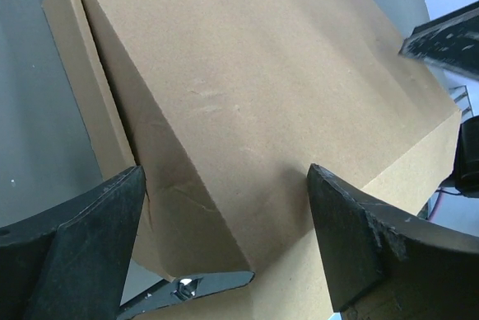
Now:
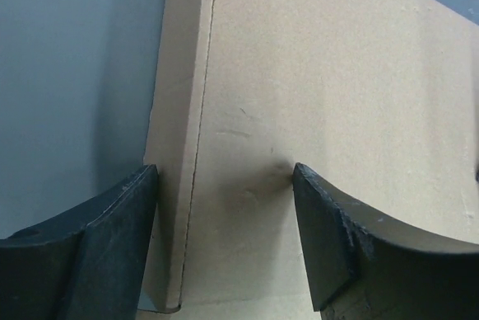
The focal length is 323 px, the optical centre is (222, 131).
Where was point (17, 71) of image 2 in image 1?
out of view
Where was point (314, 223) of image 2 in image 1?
on the gripper
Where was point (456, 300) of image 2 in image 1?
on the gripper
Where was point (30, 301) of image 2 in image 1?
on the gripper
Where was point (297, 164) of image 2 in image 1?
moved
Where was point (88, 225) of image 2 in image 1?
on the gripper
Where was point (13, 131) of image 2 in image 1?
out of view
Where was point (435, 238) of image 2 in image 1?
on the gripper
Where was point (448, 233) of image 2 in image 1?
[246, 90]
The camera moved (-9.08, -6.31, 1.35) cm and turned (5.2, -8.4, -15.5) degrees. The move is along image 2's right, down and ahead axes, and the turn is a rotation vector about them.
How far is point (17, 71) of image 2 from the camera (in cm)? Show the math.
In image 1: out of view, so can't triangulate
Depth by eye ≈ 14.9 cm
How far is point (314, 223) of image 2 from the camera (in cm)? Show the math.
In image 1: it moves with the camera, so can't triangulate
Depth by eye ≈ 11.2 cm
